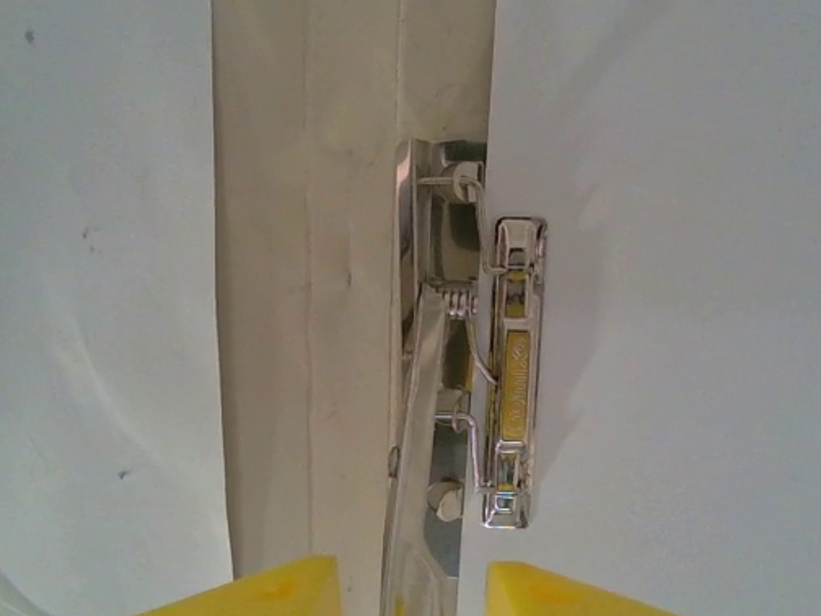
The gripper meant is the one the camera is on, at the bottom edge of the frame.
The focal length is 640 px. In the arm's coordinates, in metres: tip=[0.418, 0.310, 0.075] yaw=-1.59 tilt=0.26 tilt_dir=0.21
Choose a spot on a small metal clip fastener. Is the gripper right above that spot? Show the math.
Small metal clip fastener: pixel (468, 370)
Spot straight below the gripper: (430, 457)
Gap right in the image ≈ 0.009 m
Gap up in the image ≈ 0.021 m
Image right, in the arm's axes = (cos(yaw), sin(yaw)) = (cos(-1.59), sin(-1.59)) = (-0.019, -1.000)
Image up, in the arm's axes = (-sin(yaw), cos(yaw)) = (1.000, -0.019)
Move = gap right * image right + gap up * image up = 0.009 * (-0.019, -1.000) + 0.021 * (1.000, -0.019) = (0.021, -0.009) m
New position = tip + move = (0.418, 0.310) + (0.021, -0.009) = (0.439, 0.301) m
Distance to move = sqrt(0.021^2 + (-0.009)^2) = 0.023 m
Lined up (within 0.02 m)? 0.023 >= 0.02, so no
